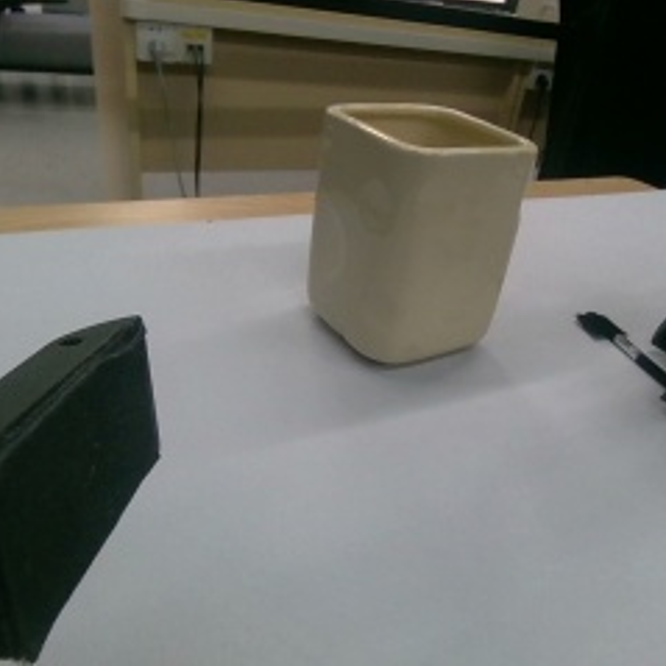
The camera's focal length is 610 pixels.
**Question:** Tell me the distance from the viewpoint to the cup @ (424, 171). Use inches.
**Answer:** about 9.5 in

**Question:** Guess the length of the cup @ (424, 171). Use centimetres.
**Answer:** about 13.6 cm

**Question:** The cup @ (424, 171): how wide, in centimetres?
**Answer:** about 9.7 cm

